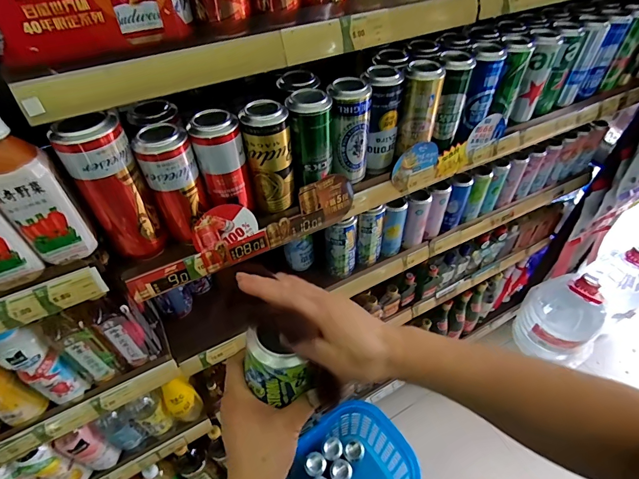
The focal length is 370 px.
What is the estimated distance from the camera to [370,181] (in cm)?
64.0

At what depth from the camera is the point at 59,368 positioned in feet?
1.829

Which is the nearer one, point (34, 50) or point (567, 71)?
point (34, 50)

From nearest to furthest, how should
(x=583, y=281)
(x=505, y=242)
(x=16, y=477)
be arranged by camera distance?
(x=16, y=477), (x=505, y=242), (x=583, y=281)

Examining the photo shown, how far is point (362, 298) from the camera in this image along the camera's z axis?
0.965 m

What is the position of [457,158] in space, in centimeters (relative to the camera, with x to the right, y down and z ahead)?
(25.3, -14.9, 67.5)

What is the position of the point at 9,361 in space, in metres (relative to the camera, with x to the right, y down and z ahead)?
(-0.416, 0.164, 0.491)

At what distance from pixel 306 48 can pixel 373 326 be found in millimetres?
337

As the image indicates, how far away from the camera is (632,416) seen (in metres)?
0.293

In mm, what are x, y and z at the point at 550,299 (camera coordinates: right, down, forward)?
(832, 217, 1317)

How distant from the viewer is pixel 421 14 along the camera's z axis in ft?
1.620

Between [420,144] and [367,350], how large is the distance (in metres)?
0.412

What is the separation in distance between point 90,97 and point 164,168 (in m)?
0.102

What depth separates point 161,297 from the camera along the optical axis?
69.5 centimetres

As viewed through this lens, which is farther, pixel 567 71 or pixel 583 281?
pixel 583 281

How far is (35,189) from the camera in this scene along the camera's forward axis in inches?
14.89

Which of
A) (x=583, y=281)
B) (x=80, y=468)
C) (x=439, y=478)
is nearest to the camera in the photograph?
(x=80, y=468)

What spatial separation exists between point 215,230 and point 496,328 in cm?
130.2

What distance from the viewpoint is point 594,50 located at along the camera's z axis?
68.7 centimetres

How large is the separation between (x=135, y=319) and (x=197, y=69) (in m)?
0.385

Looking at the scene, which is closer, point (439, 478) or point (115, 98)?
point (115, 98)

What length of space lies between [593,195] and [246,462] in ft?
3.494

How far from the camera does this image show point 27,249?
1.358 feet
